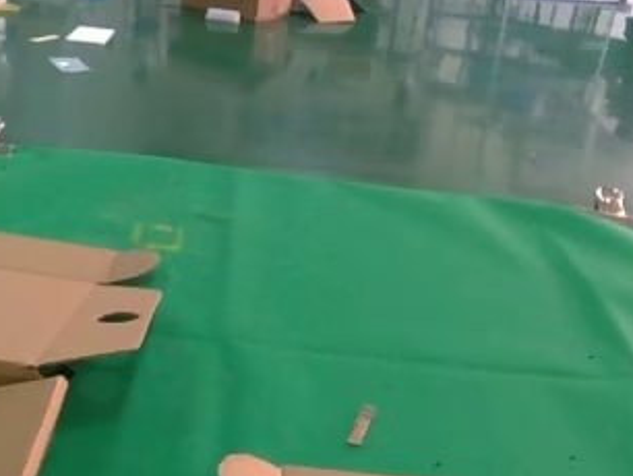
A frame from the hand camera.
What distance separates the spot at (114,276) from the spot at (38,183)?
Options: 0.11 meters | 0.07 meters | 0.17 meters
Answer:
0.17 meters
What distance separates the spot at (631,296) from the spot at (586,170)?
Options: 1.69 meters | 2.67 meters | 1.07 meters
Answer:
2.67 meters
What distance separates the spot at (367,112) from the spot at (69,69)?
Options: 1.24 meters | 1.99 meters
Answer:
1.24 meters
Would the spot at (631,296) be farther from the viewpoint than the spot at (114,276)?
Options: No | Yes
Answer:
Yes
